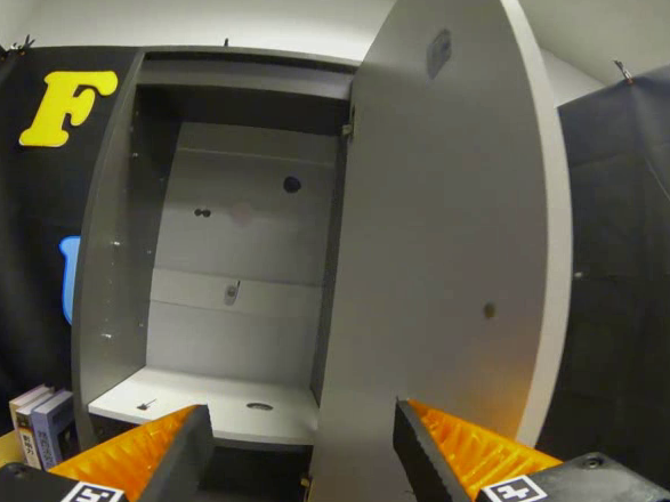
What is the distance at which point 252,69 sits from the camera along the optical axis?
483mm

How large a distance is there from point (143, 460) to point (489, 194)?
0.200m

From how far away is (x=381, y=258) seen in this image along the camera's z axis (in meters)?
0.327

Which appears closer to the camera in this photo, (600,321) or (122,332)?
(122,332)

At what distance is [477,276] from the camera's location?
18.1 cm

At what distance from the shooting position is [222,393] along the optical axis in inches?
22.41

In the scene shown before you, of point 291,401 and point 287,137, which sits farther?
point 287,137

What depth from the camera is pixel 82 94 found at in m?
0.781

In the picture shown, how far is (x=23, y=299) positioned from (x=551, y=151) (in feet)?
3.436

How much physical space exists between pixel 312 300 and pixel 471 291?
548 millimetres

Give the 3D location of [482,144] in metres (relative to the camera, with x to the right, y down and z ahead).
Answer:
(0.083, -0.066, 0.184)

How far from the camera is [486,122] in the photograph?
180mm

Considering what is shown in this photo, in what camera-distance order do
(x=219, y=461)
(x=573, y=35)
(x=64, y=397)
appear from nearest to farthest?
(x=64, y=397)
(x=219, y=461)
(x=573, y=35)

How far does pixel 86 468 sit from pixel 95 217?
0.422m

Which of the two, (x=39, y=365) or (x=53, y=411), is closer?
(x=53, y=411)

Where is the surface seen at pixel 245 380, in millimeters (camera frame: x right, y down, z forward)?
(-168, 288, 657)

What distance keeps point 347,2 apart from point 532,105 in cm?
147.4

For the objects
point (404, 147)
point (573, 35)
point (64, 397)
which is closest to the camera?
point (404, 147)

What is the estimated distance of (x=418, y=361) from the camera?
0.229 m

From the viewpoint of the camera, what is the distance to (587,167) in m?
0.852

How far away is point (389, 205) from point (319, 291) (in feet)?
1.397

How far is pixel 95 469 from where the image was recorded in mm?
75

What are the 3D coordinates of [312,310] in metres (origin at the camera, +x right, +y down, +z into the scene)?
(-0.044, 0.134, 0.711)
